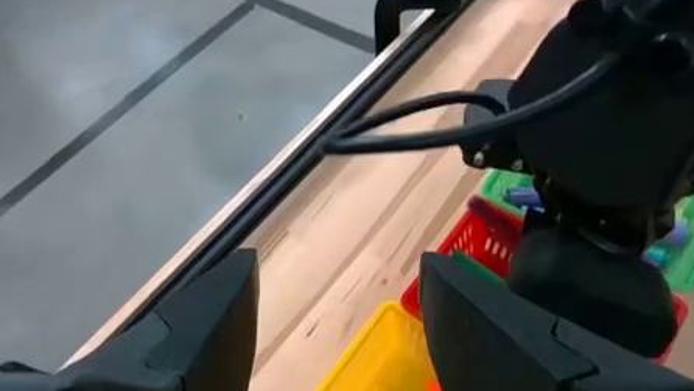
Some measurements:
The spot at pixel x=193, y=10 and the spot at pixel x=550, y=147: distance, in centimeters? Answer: 229.3 cm
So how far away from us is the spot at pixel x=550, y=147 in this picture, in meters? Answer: 0.189 m
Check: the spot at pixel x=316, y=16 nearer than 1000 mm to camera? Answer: No
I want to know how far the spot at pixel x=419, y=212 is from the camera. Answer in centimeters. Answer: 47.1 cm
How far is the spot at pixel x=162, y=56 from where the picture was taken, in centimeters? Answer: 202.6 cm
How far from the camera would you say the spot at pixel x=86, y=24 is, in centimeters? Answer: 223.0 cm
